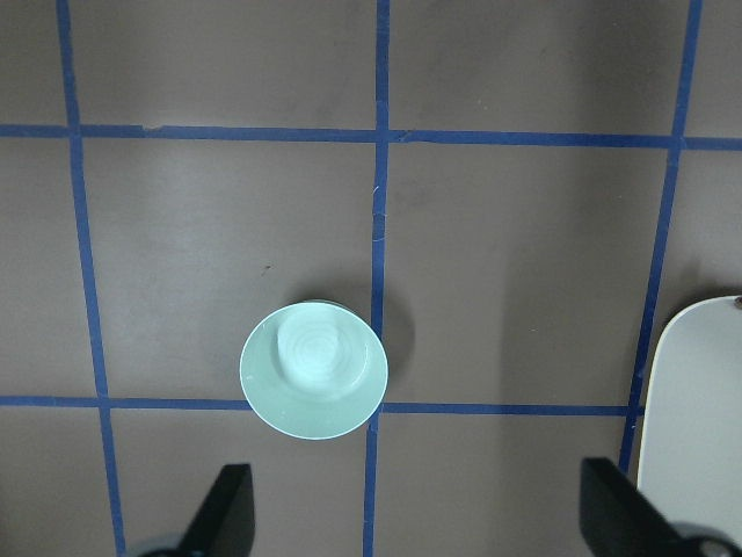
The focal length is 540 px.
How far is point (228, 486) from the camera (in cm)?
13.1
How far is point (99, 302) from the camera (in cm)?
45.9
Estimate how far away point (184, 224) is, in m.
0.44
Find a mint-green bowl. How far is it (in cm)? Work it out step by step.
Position in the image: (313, 362)
Edge pixels: (263, 320), (364, 422)
Span in pixels = sqrt((364 - 263)^2 + (422 - 320)^2) = 144 px
Actual span ≈ 11.7 cm
Depth = focal length * actual span / span in pixels = 540 * 11.7 / 144 = 43.9 cm
